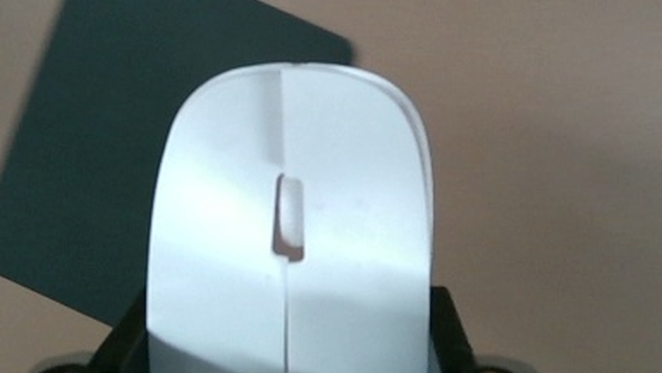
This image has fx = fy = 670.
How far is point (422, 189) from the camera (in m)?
0.133
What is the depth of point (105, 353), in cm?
12.6
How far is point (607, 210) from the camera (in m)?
0.365
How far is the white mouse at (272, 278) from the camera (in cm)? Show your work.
True size ≈ 5.7 cm
Opposite edges: (148, 278), (429, 278)
Size in the image = 429 - 148 = 281 px
Distance = focal length * true size / size in the image = 670 * 5.7 / 281 = 13.6 cm
